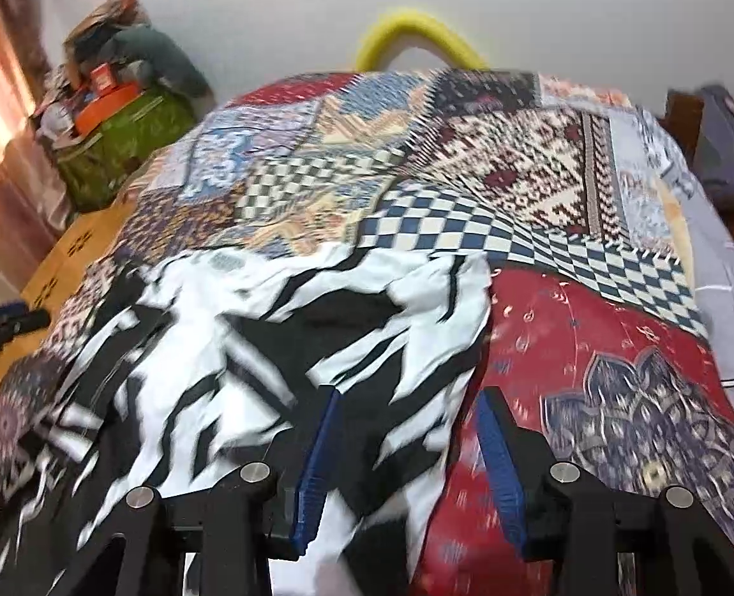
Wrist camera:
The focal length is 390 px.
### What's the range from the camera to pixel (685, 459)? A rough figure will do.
It's 4 inches away.

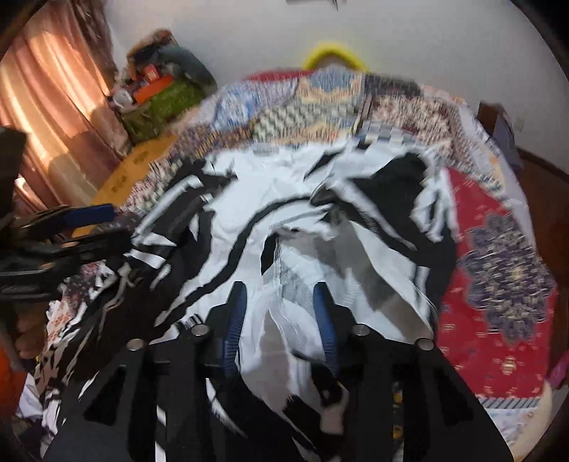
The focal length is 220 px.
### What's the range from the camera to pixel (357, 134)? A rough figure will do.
It's 9 inches away.

